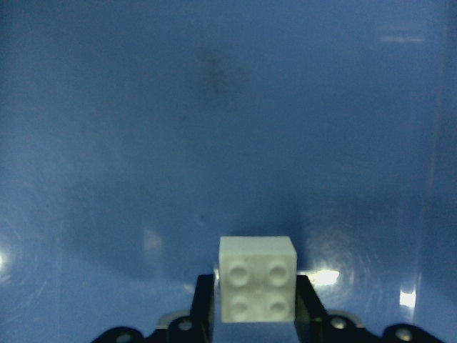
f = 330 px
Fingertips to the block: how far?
The fingertips are 0.026 m from the block.
